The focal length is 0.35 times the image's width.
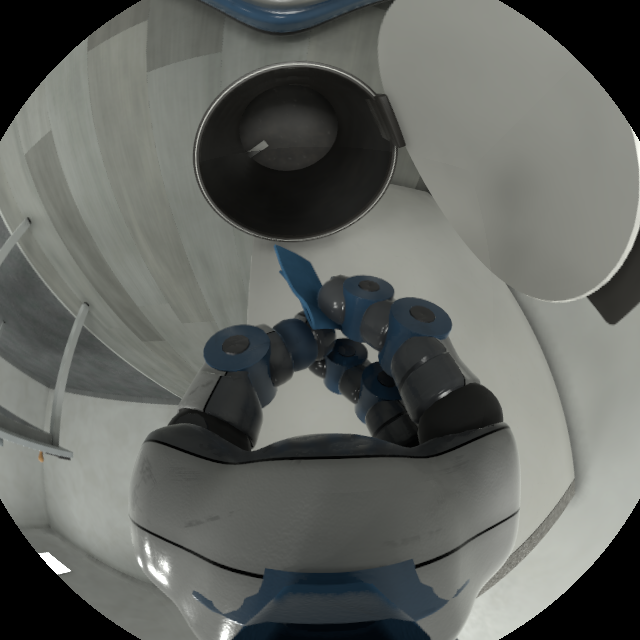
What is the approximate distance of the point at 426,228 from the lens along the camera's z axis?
425mm

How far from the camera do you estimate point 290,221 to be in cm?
33.1

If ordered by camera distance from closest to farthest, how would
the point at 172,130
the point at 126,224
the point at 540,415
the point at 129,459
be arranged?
the point at 540,415 → the point at 172,130 → the point at 126,224 → the point at 129,459

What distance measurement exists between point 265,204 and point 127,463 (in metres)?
3.220

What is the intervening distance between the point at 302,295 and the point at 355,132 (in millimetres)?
396

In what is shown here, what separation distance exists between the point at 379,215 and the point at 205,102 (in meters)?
0.505

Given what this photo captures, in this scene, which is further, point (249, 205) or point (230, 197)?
point (249, 205)

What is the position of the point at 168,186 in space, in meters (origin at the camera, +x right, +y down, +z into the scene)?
(-0.428, -0.377, 0.440)

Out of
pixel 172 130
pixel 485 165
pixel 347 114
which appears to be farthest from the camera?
pixel 172 130

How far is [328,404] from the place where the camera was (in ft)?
0.666

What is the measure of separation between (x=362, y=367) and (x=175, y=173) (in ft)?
2.197

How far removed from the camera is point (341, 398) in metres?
0.208

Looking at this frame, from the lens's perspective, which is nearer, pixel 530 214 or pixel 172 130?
pixel 530 214

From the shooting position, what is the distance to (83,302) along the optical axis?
2.186 feet

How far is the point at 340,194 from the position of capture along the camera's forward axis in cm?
33.6

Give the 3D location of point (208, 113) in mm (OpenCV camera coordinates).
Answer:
(-115, -213, 135)

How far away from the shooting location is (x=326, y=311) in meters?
0.091

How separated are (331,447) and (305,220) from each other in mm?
351

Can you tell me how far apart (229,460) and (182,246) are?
0.793 metres

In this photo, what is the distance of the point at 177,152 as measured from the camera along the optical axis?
0.369m

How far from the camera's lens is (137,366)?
4.353 feet

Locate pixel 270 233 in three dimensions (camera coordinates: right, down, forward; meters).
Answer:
(-0.072, -0.126, 0.300)
